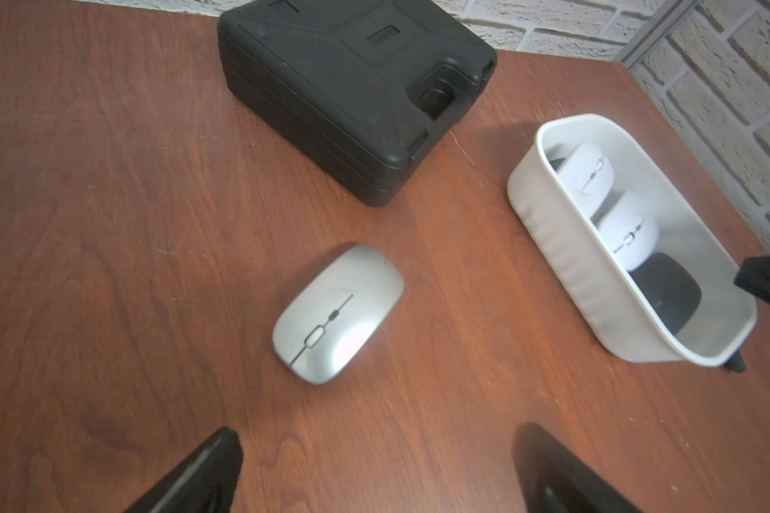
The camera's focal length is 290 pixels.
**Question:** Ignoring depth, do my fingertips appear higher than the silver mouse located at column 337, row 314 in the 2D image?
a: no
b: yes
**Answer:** a: no

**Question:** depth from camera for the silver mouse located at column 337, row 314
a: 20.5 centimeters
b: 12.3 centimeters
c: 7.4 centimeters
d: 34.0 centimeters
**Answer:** a: 20.5 centimeters

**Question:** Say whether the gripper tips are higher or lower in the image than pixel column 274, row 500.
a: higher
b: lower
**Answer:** a: higher

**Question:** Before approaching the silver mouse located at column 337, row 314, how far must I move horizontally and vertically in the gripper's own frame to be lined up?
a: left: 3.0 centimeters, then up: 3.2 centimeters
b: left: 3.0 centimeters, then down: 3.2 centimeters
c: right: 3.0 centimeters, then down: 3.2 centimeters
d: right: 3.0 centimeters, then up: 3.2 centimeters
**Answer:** b: left: 3.0 centimeters, then down: 3.2 centimeters

